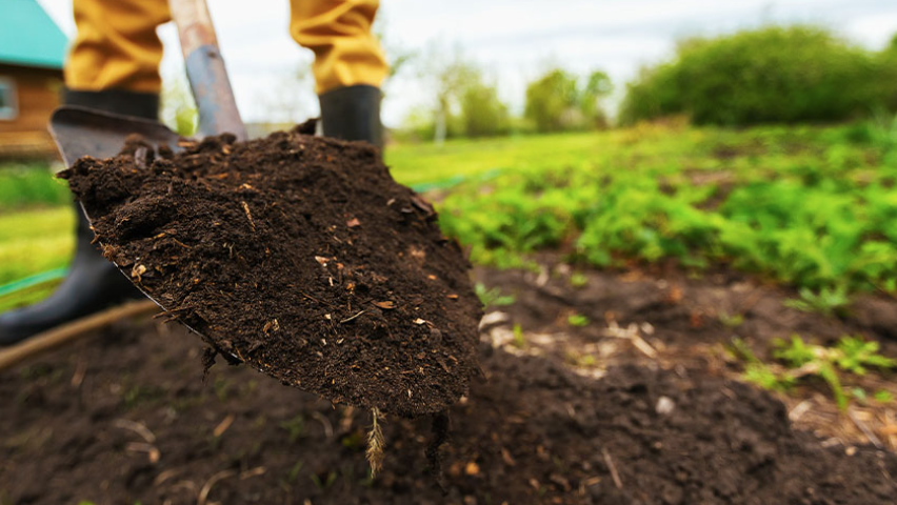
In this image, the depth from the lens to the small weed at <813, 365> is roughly 83 centimetres.
